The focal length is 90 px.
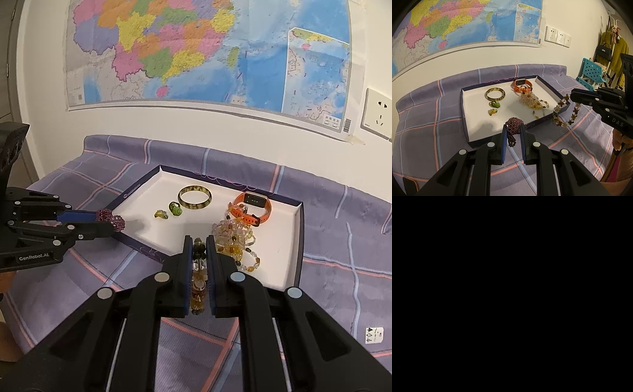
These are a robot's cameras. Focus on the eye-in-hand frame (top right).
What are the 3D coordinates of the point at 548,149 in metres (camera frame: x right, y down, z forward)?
(0.032, 0.040, 0.071)

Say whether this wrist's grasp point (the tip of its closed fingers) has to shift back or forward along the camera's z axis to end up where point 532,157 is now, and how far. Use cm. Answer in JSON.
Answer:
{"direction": "back", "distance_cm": 6.3}

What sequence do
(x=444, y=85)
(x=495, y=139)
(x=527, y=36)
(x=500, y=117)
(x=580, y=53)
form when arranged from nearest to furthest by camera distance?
1. (x=495, y=139)
2. (x=500, y=117)
3. (x=444, y=85)
4. (x=527, y=36)
5. (x=580, y=53)

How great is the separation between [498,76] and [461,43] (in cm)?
20.7

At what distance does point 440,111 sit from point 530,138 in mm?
268

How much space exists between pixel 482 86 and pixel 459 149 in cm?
20.5

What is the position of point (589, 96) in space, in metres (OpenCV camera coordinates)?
(0.122, -0.012, 0.108)

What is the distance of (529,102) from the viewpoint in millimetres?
269

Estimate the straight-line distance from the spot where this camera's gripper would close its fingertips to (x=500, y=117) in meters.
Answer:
0.106

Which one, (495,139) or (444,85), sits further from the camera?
(444,85)

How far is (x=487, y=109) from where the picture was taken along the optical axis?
24.6cm

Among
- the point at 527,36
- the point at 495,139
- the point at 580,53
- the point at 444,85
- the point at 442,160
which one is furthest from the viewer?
the point at 580,53

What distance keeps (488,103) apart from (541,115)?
15.6 cm

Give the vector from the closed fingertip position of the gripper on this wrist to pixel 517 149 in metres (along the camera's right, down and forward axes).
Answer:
(0.011, 0.061, 0.046)

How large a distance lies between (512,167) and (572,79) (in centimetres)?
55.2

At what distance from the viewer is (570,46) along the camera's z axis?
46.2cm

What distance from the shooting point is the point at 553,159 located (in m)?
0.064

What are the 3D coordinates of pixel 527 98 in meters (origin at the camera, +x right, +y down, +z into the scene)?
(0.045, -0.016, 0.274)

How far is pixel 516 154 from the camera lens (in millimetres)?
168

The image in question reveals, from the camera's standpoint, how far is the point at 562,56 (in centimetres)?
49.7

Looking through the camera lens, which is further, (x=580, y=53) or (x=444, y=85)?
(x=580, y=53)

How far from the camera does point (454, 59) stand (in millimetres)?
266

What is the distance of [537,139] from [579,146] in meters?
0.128

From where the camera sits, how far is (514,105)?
269 millimetres

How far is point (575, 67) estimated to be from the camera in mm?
642

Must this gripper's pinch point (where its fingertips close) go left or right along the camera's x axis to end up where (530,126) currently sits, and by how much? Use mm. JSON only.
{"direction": "right", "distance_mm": 42}

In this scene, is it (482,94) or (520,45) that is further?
(520,45)
